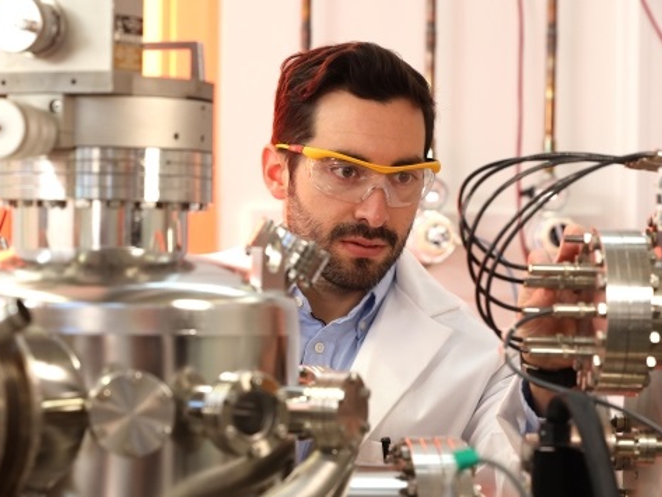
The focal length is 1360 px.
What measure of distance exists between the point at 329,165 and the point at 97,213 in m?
1.06

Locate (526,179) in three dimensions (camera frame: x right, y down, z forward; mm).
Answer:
(423, -148, 2951)

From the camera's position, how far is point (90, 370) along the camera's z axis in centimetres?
71

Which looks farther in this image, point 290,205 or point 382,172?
point 290,205

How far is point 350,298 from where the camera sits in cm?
202

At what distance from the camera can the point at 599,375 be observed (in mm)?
979

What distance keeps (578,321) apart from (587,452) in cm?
26

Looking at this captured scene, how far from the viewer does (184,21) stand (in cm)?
290

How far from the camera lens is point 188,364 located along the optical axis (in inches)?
28.4

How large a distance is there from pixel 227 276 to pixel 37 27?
6.9 inches

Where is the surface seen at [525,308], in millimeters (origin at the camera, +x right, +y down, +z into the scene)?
(148, 46, 1040)

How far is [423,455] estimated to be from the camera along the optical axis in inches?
31.4

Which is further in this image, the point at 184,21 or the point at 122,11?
the point at 184,21

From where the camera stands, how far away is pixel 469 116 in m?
2.93

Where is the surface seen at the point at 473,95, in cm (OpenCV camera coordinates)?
(31, -33, 293)

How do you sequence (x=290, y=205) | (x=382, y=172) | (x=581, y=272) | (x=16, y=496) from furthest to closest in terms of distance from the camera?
(x=290, y=205) → (x=382, y=172) → (x=581, y=272) → (x=16, y=496)

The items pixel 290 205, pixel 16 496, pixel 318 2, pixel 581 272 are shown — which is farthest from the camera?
pixel 318 2

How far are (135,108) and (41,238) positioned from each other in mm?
95

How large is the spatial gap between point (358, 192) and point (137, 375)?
46.0 inches

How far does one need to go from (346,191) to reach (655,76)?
1.27m

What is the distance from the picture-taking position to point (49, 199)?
76cm

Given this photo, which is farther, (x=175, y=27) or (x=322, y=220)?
(x=175, y=27)

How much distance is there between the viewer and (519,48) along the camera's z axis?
2913 mm
